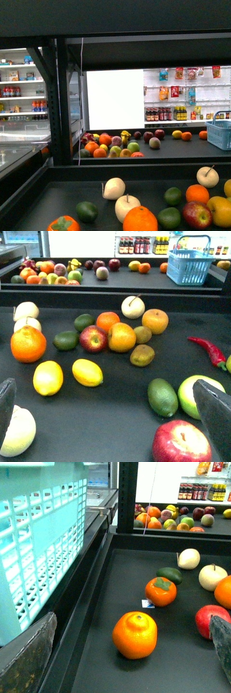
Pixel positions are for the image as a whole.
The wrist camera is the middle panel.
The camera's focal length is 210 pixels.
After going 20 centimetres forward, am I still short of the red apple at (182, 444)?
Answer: Nope
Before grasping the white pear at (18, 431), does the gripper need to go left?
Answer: Yep
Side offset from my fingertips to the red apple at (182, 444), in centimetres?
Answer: Right 13.2 centimetres
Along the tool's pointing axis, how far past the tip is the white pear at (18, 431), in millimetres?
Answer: Around 140 millimetres
